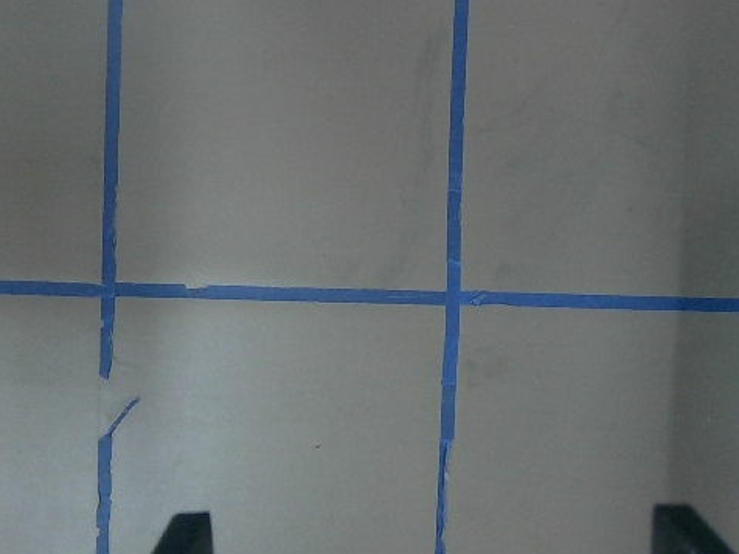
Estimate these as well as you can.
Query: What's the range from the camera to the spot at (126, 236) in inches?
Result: 20.2
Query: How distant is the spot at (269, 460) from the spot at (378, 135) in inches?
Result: 9.7
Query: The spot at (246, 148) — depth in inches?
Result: 20.0
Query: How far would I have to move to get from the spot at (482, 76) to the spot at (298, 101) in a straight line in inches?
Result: 5.2
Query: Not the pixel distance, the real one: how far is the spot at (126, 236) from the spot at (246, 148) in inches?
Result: 4.2
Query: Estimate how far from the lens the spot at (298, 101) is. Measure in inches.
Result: 19.9
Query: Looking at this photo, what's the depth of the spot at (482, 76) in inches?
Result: 19.8
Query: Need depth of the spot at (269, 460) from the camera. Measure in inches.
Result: 20.6
